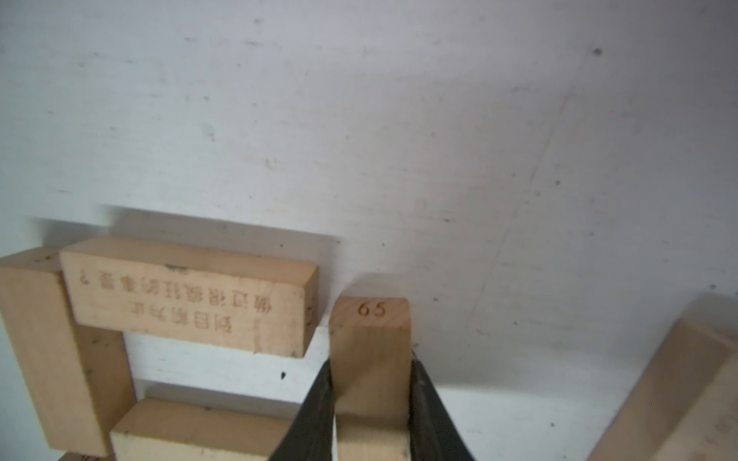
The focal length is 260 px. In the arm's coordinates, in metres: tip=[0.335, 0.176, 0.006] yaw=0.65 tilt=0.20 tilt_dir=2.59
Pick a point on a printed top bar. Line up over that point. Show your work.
Printed top bar: at (188, 303)
Spot straight below the gripper: (369, 377)
Gap right in the picture: about -0.051 m
Gap up in the picture: about 0.036 m
Picture right, in the arm's axes = (cos(yaw), sin(yaw)) = (cos(0.65), sin(0.65)) = (0.796, 0.605)
Picture up, in the arm's axes = (-sin(yaw), cos(yaw)) = (-0.605, 0.796)
Move = gap right * picture right + gap up * picture up = -0.051 * (0.796, 0.605) + 0.036 * (-0.605, 0.796) = (-0.062, -0.002) m
New position = tip + move = (0.335, 0.176) + (-0.062, -0.002) = (0.273, 0.174) m
Distance to move = sqrt((-0.062)^2 + (-0.002)^2) = 0.062 m
Lined up before the move (within 0.02 m)? 0.062 >= 0.02, so no
